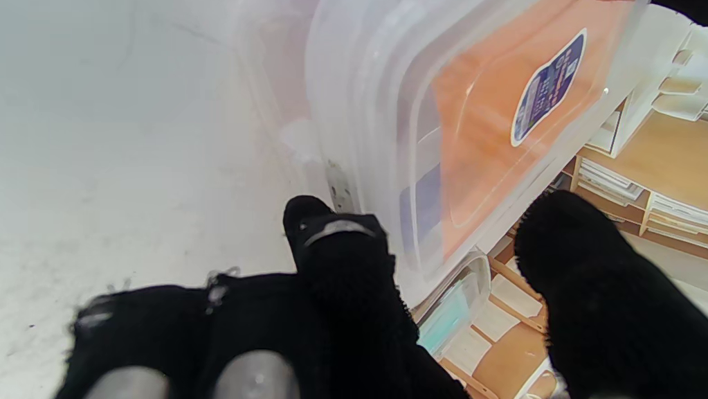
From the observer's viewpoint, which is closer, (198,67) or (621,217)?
(198,67)

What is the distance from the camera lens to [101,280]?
5.69 inches

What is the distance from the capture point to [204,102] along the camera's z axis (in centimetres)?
14.2

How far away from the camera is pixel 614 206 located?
0.64m

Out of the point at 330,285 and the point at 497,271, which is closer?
the point at 330,285

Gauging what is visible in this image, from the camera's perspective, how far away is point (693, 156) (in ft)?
2.09

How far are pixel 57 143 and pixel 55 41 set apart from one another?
0.095ft

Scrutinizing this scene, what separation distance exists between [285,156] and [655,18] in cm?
65.9

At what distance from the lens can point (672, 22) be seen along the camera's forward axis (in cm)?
63.4

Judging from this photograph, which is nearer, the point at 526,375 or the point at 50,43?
the point at 50,43

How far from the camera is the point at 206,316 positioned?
77 millimetres

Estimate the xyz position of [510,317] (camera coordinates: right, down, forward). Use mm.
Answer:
(223, 168, 521)

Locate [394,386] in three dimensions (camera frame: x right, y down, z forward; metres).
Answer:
(0.008, 0.038, 0.075)

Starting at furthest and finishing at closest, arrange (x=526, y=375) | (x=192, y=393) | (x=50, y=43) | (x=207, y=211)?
1. (x=526, y=375)
2. (x=207, y=211)
3. (x=50, y=43)
4. (x=192, y=393)

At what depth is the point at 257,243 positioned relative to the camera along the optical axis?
193mm

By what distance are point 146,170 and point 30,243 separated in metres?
0.04

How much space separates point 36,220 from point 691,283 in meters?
0.69

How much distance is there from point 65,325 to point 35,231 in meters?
0.04

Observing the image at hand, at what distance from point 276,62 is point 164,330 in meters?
0.11

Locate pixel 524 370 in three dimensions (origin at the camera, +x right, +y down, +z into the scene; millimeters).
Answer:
(220, 220, 465)

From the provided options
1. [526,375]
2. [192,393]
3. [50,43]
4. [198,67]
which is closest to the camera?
[192,393]

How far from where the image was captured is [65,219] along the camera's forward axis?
0.13 m

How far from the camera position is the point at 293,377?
6.5cm
